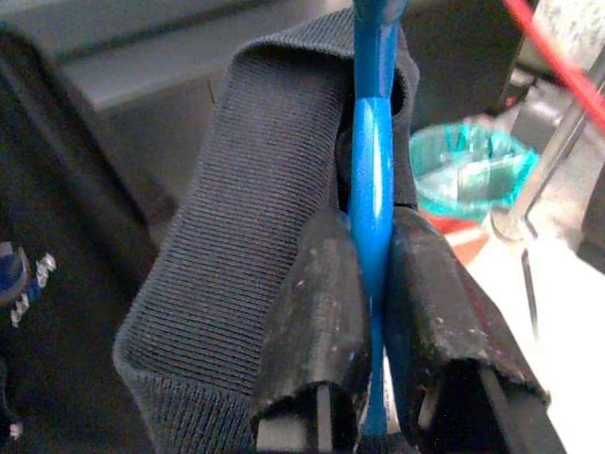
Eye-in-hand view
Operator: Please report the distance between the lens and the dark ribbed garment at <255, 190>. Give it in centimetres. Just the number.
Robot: 10.8
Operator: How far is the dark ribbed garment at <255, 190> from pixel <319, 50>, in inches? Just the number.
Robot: 1.9
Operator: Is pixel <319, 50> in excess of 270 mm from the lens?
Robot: No
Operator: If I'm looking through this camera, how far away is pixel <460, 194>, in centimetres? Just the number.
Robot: 76.1
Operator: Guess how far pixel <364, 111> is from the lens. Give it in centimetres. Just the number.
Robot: 9.3
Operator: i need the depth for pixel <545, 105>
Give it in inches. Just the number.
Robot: 40.5
